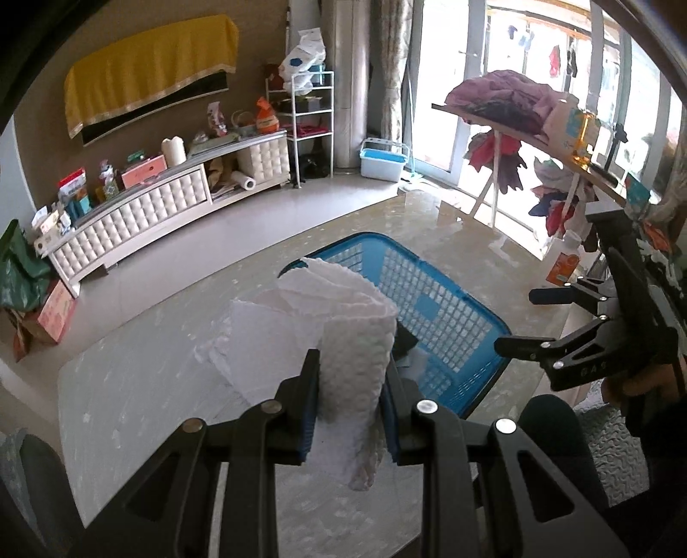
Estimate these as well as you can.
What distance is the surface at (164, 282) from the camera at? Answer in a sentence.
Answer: I'd estimate 105.2 cm.
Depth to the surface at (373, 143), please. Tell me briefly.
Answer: 178.6 cm, roughly.
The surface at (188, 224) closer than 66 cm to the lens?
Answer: No.
